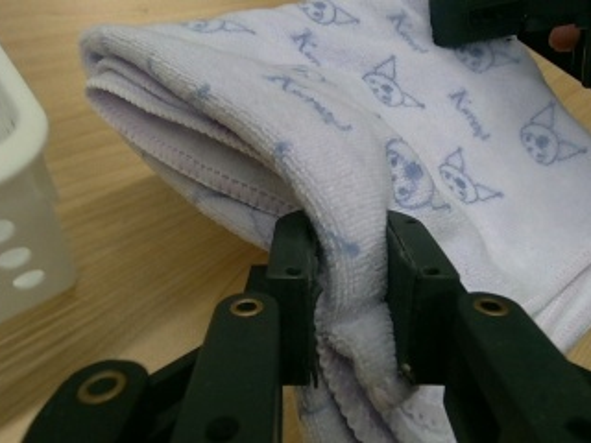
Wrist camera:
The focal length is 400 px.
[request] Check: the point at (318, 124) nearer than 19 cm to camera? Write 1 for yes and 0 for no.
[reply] 1
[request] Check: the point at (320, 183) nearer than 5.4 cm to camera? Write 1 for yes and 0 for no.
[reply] 0
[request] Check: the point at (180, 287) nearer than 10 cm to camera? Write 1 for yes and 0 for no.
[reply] 0
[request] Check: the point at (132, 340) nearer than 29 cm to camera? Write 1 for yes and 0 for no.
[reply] 1
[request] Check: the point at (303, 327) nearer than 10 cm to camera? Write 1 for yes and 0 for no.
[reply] 1
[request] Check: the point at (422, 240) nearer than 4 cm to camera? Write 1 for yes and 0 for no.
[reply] 0
